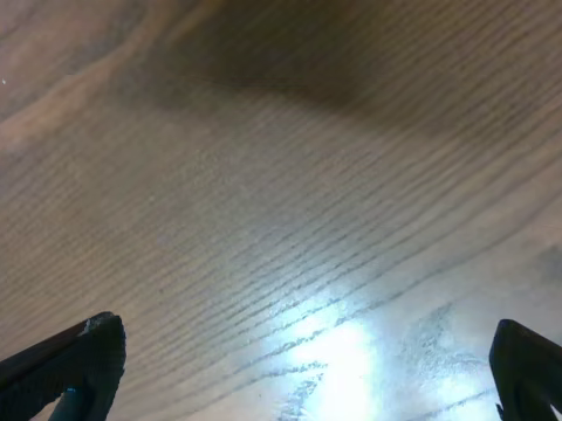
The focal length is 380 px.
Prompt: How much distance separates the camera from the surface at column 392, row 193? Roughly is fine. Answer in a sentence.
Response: The surface at column 392, row 193 appears at a camera distance of 18 cm.

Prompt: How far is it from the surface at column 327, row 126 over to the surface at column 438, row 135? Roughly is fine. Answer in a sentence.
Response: From the surface at column 327, row 126 to the surface at column 438, row 135 it is 5 cm.

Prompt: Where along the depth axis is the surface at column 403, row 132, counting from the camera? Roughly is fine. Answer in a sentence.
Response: The range from the camera to the surface at column 403, row 132 is 17 cm.

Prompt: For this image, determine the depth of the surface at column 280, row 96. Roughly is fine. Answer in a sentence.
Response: In camera coordinates, the surface at column 280, row 96 has a depth of 18 cm.

